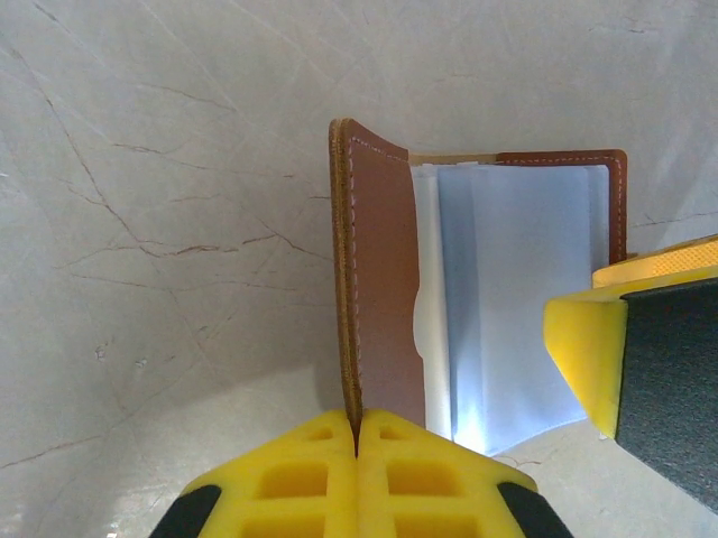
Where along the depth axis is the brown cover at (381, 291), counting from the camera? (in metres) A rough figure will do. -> ~0.12 meters
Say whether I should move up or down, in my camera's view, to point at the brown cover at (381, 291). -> up
